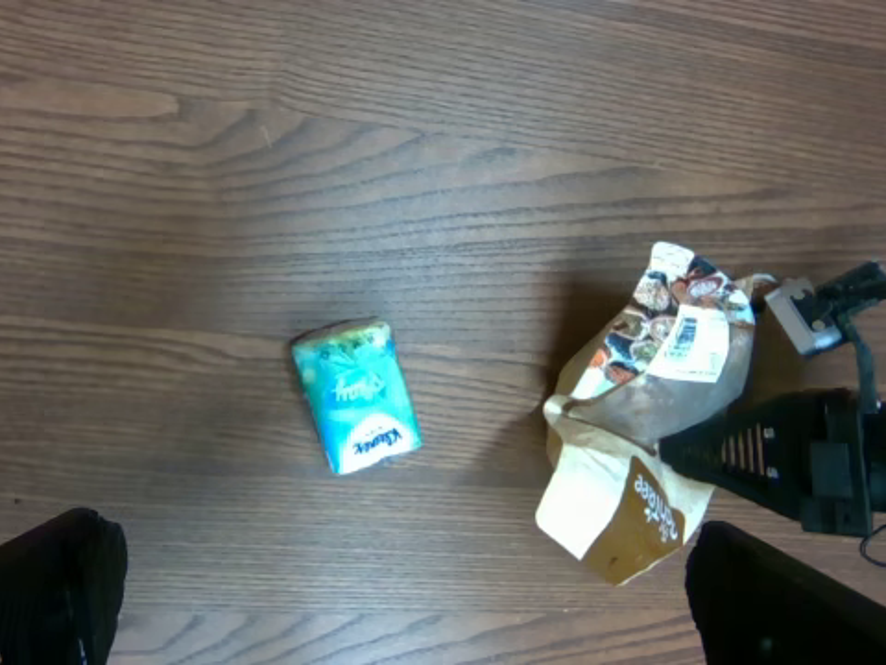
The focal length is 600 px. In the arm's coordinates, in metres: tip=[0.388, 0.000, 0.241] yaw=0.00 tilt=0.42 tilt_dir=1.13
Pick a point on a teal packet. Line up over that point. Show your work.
Teal packet: pixel (347, 362)
Going straight down, the gripper lands at: (320, 369)
Offset right in the picture ≈ 0.014 m
Offset up in the picture ≈ 0.003 m
Picture right, in the arm's axes = (cos(yaw), sin(yaw)) = (cos(0.00), sin(0.00)) = (1.000, 0.000)
Picture up, in the arm's axes = (-sin(yaw), cos(yaw)) = (0.000, 1.000)
Move = offset right × picture right + offset up × picture up = 0.014 × (1.000, 0.000) + 0.003 × (0.000, 1.000) = (0.014, 0.003) m
New position = tip + move = (0.388, 0.000) + (0.014, 0.003) = (0.402, 0.003) m
Length of the move = √(0.014² + 0.003²) = 0.014 m
Lined up before the move (within 0.02 m)? 0.014 < 0.02, so yes
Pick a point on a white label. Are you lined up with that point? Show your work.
White label: pixel (691, 353)
Going straight down, the gripper lands at: (320, 369)
Offset right in the picture ≈ 0.201 m
Offset up in the picture ≈ 0.008 m
Picture right, in the arm's axes = (cos(yaw), sin(yaw)) = (cos(0.00), sin(0.00)) = (1.000, 0.000)
Picture up, in the arm's axes = (-sin(yaw), cos(yaw)) = (0.000, 1.000)
Move = offset right × picture right + offset up × picture up = 0.201 × (1.000, 0.000) + 0.008 × (0.000, 1.000) = (0.201, 0.008) m
New position = tip + move = (0.388, 0.000) + (0.201, 0.008) = (0.589, 0.008) m
Length of the move = √(0.201² + 0.008²) = 0.201 m
Lined up (within 0.02 m)? 0.201 ≥ 0.02, so no
